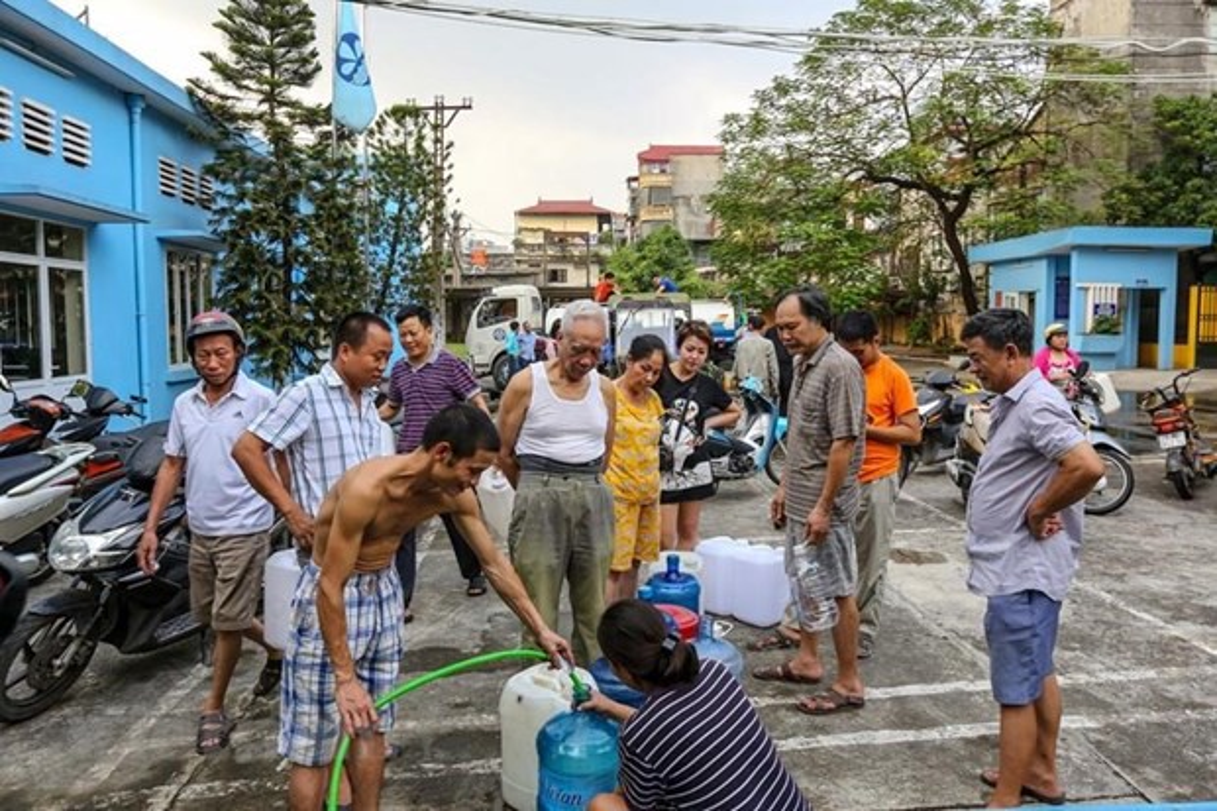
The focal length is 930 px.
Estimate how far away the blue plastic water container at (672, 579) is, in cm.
412.1
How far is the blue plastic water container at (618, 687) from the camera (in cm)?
320.5
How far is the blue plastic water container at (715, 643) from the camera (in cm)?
359.3
